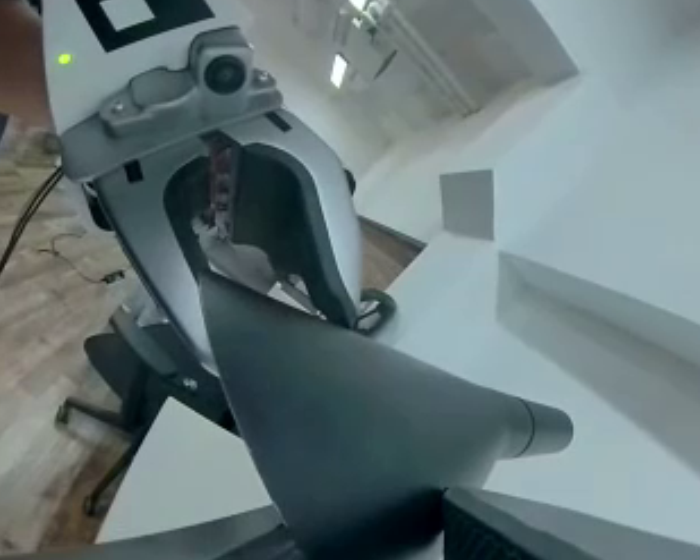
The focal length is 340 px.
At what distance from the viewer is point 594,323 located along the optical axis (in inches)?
26.23

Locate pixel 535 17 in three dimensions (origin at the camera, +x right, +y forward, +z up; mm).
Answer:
(552, 877, 871)

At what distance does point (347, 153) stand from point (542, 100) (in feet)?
18.467

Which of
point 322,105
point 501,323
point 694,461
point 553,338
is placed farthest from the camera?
point 322,105

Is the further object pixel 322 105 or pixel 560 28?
pixel 322 105

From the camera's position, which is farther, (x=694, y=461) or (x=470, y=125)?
(x=470, y=125)

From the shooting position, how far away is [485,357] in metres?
0.886

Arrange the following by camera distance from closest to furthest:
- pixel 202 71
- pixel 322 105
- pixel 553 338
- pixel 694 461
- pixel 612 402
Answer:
1. pixel 202 71
2. pixel 694 461
3. pixel 612 402
4. pixel 553 338
5. pixel 322 105

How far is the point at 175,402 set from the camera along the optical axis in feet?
2.072

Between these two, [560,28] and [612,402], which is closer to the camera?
[612,402]

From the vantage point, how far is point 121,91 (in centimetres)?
14.1

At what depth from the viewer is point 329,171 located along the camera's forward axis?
170 millimetres

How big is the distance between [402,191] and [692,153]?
7.473 feet

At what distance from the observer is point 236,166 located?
0.586 ft

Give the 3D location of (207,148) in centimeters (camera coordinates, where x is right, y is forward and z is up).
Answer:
(-6.8, 15.9, 6.2)

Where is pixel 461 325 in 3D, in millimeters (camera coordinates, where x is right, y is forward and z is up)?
(318, 944, -128)

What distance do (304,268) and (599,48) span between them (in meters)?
1.359

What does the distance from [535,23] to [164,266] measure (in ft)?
4.323

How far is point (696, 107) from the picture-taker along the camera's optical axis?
0.596 metres

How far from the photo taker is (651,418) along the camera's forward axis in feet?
1.401

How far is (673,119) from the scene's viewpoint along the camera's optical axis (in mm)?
648

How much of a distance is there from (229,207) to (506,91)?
10.480ft

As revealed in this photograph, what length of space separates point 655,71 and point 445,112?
10.929 feet
